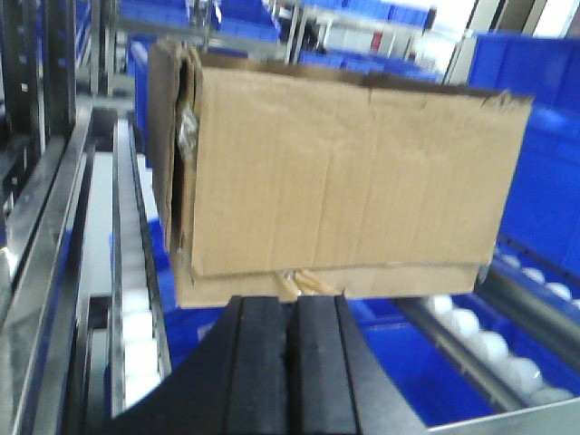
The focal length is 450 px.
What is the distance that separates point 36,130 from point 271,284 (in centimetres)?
65.4

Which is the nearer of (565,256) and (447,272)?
(447,272)

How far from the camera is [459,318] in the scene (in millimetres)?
432

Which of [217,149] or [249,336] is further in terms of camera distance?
[217,149]

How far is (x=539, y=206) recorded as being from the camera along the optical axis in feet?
2.172

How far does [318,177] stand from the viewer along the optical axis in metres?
0.359

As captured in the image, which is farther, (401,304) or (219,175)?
(401,304)

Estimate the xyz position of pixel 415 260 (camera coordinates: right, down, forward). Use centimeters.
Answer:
(12.9, 5.9, 42.7)

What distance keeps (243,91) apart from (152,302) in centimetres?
20.4

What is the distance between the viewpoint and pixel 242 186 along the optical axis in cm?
33.5

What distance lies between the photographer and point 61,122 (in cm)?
86.7

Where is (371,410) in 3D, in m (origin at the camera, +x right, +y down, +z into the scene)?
(0.014, 0.034, 0.071)

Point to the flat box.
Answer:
(227, 288)

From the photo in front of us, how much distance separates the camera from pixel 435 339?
17.16 inches

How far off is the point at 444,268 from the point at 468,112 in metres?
0.154

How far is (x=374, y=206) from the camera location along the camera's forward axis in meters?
0.391

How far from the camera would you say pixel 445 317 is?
0.435 meters

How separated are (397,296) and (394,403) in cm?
38.5
